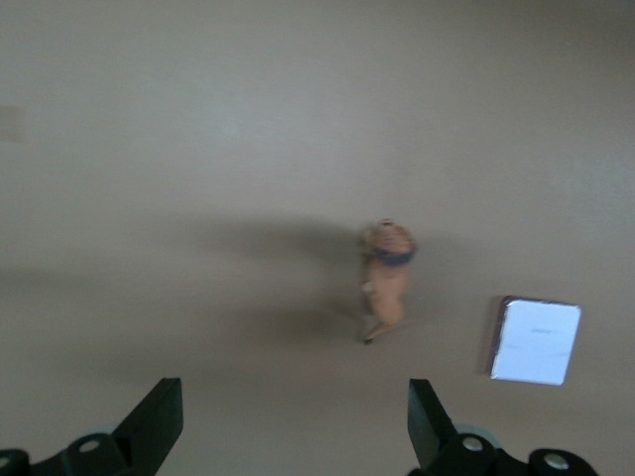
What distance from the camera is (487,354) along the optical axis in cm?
39.5

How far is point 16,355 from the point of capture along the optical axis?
1.174ft

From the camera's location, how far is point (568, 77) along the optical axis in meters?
0.350

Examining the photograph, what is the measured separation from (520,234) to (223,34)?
32.8 cm

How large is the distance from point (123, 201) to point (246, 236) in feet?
0.369

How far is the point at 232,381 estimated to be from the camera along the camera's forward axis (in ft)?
1.242

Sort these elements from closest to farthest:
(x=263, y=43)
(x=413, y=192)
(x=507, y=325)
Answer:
(x=263, y=43)
(x=413, y=192)
(x=507, y=325)

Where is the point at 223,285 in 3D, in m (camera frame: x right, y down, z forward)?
(-0.091, 0.040, 0.361)

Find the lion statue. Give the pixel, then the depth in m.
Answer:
(388, 278), 0.320 m

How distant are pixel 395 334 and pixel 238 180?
0.212 m

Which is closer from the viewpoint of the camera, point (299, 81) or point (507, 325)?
point (299, 81)

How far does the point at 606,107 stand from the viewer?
0.358 meters

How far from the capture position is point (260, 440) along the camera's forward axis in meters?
0.392

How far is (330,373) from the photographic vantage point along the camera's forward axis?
0.385 metres

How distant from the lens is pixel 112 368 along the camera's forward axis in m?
0.367

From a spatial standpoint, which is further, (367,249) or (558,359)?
(558,359)

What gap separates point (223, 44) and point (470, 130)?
0.759 feet

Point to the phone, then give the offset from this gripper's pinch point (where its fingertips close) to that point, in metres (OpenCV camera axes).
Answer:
[537, 342], offset (0.231, 0.040, 0.224)

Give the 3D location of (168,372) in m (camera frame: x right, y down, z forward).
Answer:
(-0.148, 0.127, 0.372)
